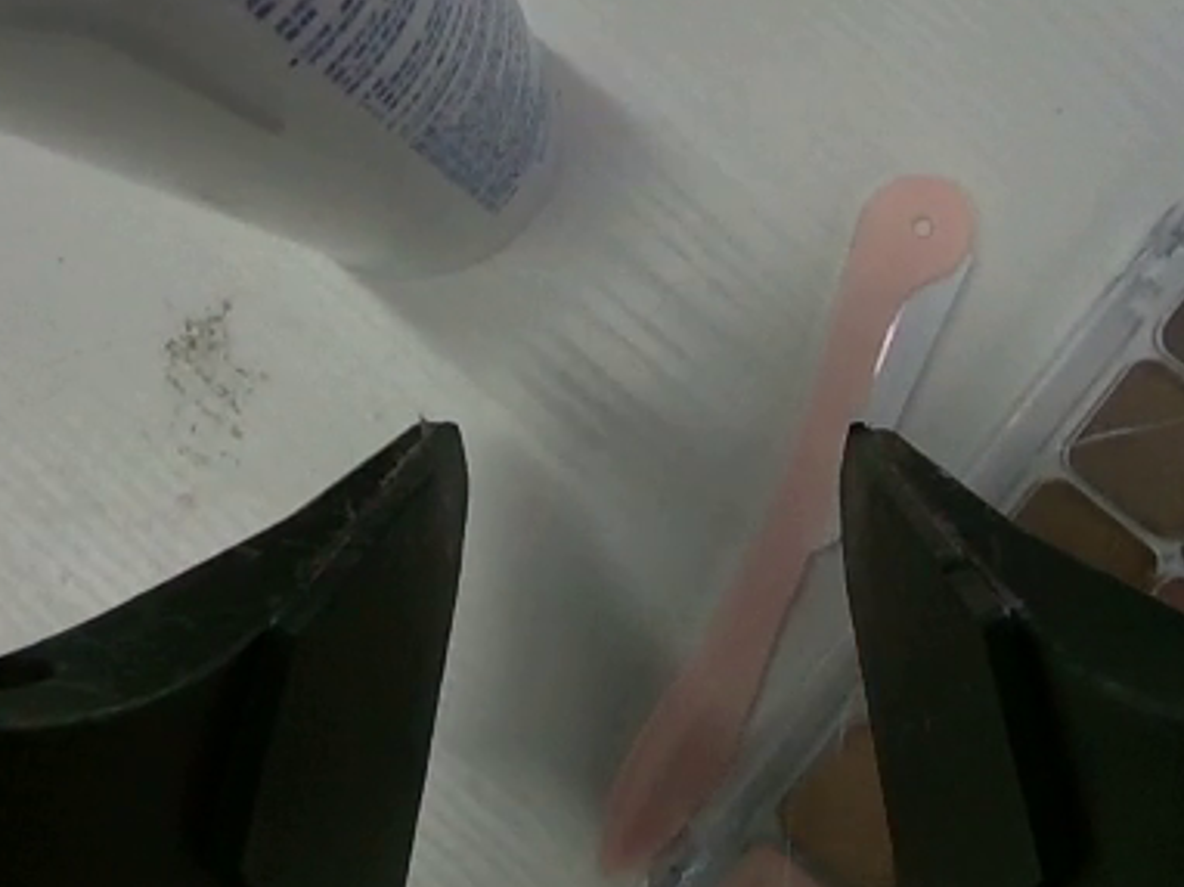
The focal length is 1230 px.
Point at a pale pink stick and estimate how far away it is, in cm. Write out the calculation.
Location: (915, 224)
Opposite edges: (619, 869), (940, 180)
Apparent size = sqrt((940 - 619)^2 + (869 - 180)^2) = 760 px
True size ≈ 10.6 cm
Distance from the camera = focal length * true size / apparent size = 1230 * 10.6 / 760 = 17.2 cm
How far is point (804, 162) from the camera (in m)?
0.177
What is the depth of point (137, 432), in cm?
17.7
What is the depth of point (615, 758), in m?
0.170
